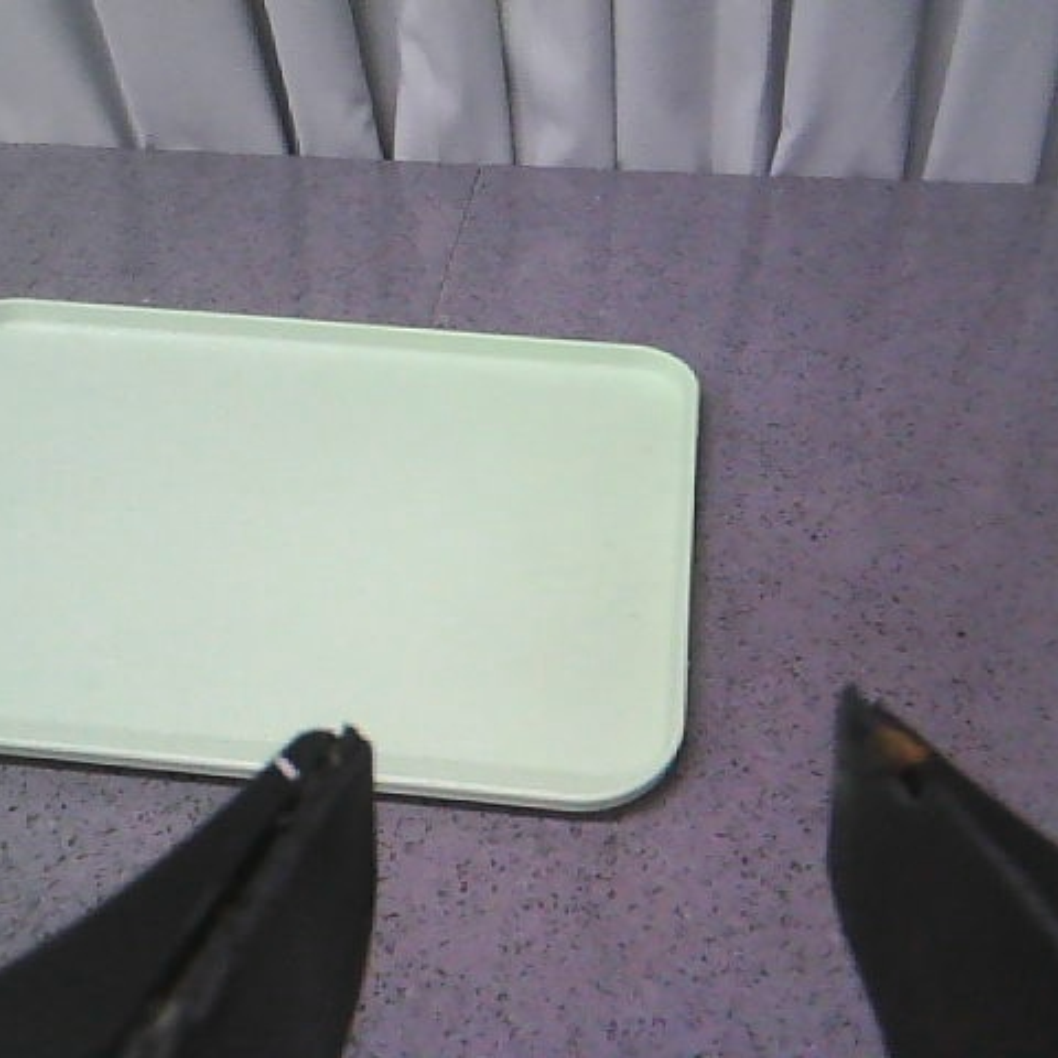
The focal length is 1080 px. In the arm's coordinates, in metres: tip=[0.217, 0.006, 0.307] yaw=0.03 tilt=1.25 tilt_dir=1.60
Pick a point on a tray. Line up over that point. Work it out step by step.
Tray: pixel (181, 538)
Where the gripper would land: below the picture
Offset right in the picture ≈ -0.166 m
Offset up in the picture ≈ 0.261 m
Picture right, in the arm's axes = (cos(yaw), sin(yaw)) = (cos(0.03), sin(0.03)) = (1.000, 0.030)
Picture up, in the arm's axes = (-sin(yaw), cos(yaw)) = (-0.030, 1.000)
Move = offset right · picture right + offset up · picture up = -0.166 · (1.000, 0.030) + 0.261 · (-0.030, 1.000) = (-0.174, 0.256) m
Goal = tip + move = (0.217, 0.006) + (-0.174, 0.256) = (0.043, 0.262) m
Length of the move = √((-0.174)² + 0.256²) = 0.310 m
Lined up before moving (within 0.02 m)? 0.310 ≥ 0.02, so no
